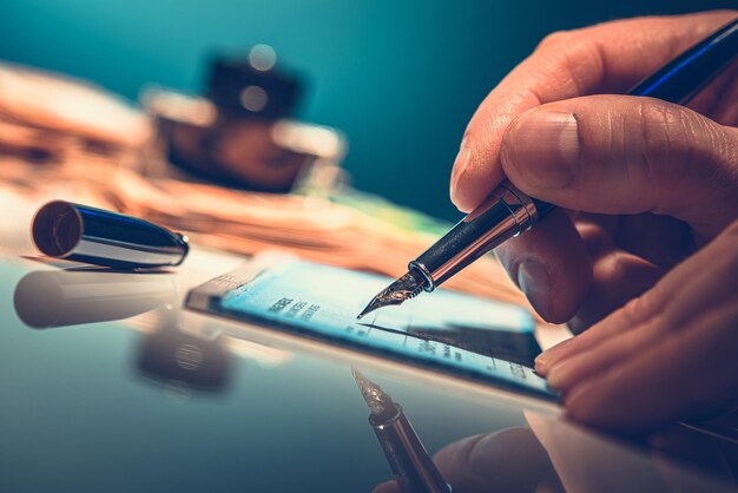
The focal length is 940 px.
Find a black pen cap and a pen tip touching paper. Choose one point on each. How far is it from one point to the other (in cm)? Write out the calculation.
Black pen cap: at (105, 237), depth ≈ 26.2 cm
Pen tip touching paper: at (396, 293), depth ≈ 26.1 cm
Difference in the image plane ≈ 8.2 cm
Depth difference = 26.2 - 26.1 = 0.1 cm
Total distance = √(difference in the image plane² + depth difference²) = √(8.2² + 0.1²) = 8.2 cm
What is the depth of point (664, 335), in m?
0.206
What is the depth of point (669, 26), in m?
0.320
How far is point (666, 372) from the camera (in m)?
0.202
